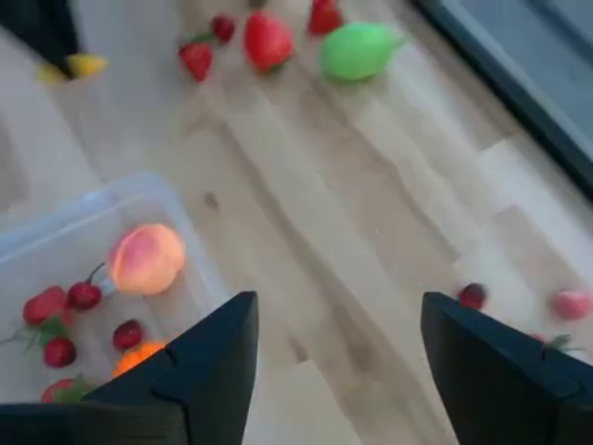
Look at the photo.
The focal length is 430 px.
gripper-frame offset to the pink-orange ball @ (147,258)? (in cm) 12.6 cm to the left, 6.5 cm down and 18.2 cm forward
